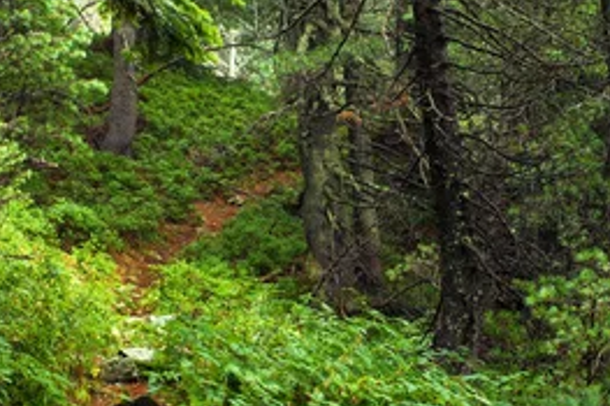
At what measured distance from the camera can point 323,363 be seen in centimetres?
692

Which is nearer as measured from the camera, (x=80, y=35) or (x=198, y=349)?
(x=198, y=349)

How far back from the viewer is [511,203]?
13.7 metres

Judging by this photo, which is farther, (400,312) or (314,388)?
(400,312)

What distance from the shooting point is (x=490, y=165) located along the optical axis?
1127 centimetres

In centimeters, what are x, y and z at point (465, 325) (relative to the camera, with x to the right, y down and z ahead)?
(174, 134, 913)

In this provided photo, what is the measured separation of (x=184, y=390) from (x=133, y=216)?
9.93 meters

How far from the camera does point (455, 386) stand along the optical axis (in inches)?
279

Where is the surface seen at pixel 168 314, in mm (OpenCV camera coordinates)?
(-1691, 1371, 10129)

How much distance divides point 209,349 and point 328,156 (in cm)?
674

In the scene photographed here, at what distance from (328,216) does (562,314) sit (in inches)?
256

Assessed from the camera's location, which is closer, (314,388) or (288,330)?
(314,388)

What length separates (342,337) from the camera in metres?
8.48

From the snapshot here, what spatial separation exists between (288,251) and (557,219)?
16.9ft

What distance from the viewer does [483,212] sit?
31.2 feet

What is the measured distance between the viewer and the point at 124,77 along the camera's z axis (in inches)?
767

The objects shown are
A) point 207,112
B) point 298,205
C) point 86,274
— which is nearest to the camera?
point 86,274

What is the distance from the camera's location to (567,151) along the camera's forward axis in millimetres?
10781

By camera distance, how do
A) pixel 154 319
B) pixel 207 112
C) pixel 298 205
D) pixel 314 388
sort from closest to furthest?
1. pixel 314 388
2. pixel 154 319
3. pixel 298 205
4. pixel 207 112

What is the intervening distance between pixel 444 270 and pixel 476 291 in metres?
0.48

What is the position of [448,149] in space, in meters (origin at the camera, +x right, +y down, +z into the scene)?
(1.48, -0.55, 8.63)

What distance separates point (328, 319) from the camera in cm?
973

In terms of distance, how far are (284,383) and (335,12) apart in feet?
25.1
